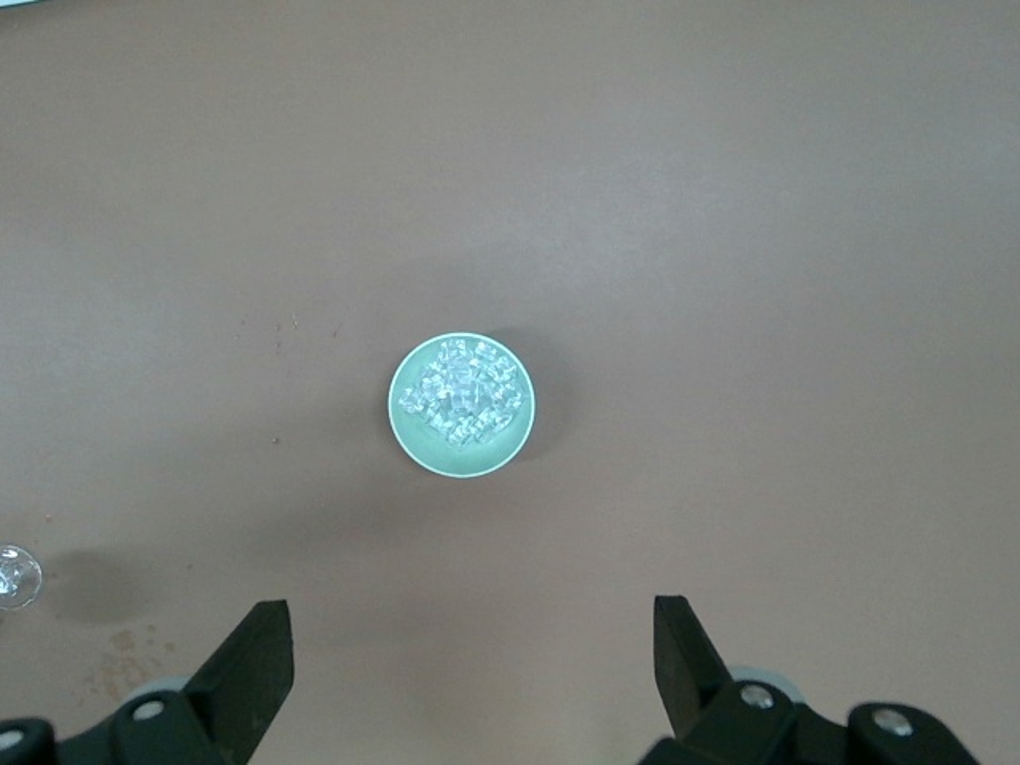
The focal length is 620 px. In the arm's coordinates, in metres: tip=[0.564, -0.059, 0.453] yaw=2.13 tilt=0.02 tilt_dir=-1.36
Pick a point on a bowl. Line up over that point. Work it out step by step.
Bowl: at (426, 447)
Where the gripper would land: (506, 398)
Offset right in the image ≈ -0.077 m
Offset up in the image ≈ -0.045 m
Image right, in the arm's axes = (cos(yaw), sin(yaw)) = (cos(2.13), sin(2.13)) = (-0.531, 0.848)
Image up, in the arm's axes = (-sin(yaw), cos(yaw)) = (-0.848, -0.531)
Move = offset right × image right + offset up × image up = -0.077 × (-0.531, 0.848) + (-0.045) × (-0.848, -0.531) = (0.079, -0.041) m
Target = tip + move = (0.564, -0.059) + (0.079, -0.041) = (0.643, -0.100) m
Length of the move = √(0.079² + (-0.041)²) = 0.089 m
Lined up before the move (within 0.02 m)? 0.089 ≥ 0.02, so no
